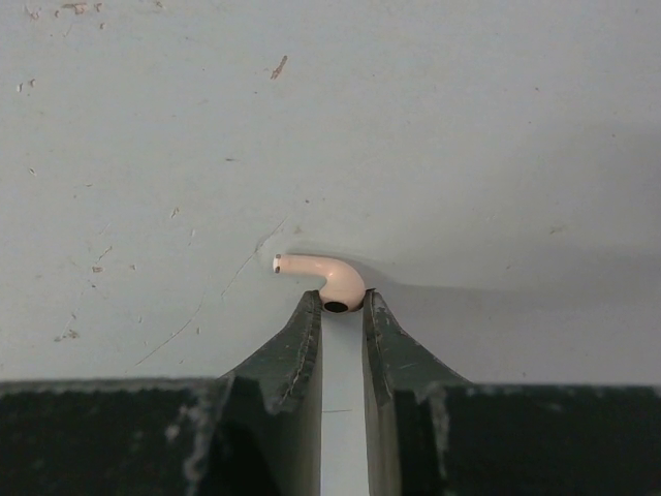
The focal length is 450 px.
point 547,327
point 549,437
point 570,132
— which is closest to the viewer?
point 549,437

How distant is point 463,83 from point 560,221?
6.1 centimetres

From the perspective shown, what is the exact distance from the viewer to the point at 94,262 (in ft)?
0.465

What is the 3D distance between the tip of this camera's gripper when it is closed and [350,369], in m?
0.031

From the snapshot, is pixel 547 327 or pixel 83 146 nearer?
pixel 83 146

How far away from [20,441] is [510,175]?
146 mm

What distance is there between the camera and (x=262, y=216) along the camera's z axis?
14.2 cm

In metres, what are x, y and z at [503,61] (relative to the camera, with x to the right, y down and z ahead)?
(0.054, -0.058, 0.135)

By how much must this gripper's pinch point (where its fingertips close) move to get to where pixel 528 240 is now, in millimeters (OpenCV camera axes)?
(65, -21, 5)

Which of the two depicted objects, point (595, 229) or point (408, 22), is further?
point (595, 229)

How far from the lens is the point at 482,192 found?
0.147m

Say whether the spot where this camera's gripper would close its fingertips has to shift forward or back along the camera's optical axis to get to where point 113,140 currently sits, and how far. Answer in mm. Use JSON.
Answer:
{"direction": "back", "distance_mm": 18}

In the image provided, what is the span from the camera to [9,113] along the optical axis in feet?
0.414

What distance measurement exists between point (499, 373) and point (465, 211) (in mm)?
69

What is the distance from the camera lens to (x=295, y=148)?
0.449ft

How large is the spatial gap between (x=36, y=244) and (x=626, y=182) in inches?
7.72

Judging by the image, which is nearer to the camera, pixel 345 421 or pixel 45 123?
pixel 45 123

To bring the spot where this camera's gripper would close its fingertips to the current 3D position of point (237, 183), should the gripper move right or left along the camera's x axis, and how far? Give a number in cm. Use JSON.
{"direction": "left", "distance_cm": 3.3}

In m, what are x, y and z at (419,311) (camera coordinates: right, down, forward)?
(0.032, 0.023, 0.159)

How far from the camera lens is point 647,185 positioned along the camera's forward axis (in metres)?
0.153

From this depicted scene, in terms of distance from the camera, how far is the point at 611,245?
0.522ft

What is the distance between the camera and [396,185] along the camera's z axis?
0.471ft

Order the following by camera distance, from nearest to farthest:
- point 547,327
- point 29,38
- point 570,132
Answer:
point 29,38 < point 570,132 < point 547,327

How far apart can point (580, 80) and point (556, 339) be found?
0.095m

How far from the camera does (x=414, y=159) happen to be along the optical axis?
0.142m

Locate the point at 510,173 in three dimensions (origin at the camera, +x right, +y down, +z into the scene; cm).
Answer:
(6.0, -2.5, 14.6)
